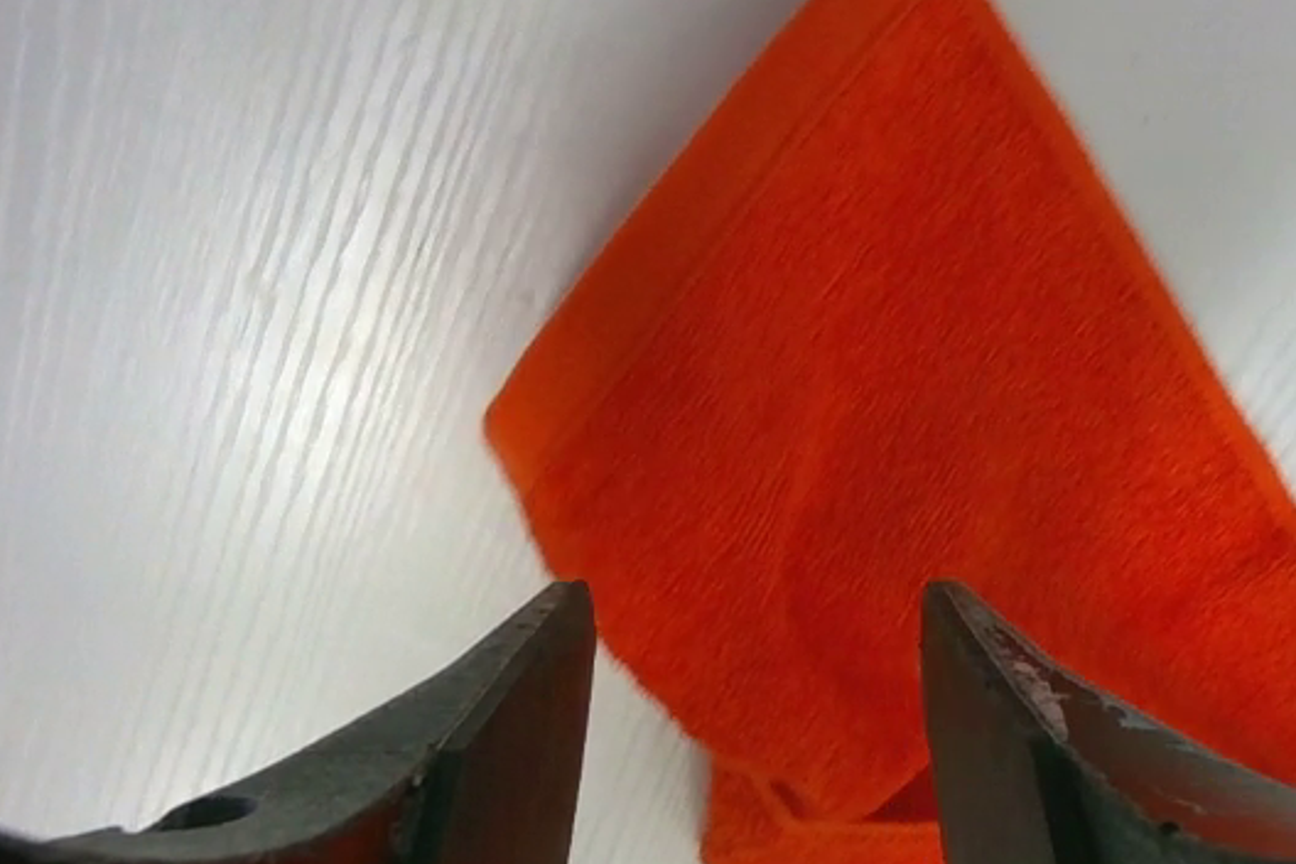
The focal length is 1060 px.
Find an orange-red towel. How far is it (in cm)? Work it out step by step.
Location: (862, 389)
Edge pixels: (657, 698), (1203, 358)
Apparent size = sqrt((1203 - 657)^2 + (698 - 358)^2) = 643 px
True size: about 13.9 cm
Depth = focal length * true size / apparent size = 1060 * 13.9 / 643 = 22.9 cm
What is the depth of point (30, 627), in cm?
22.2
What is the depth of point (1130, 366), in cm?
22.7
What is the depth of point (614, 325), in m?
0.205
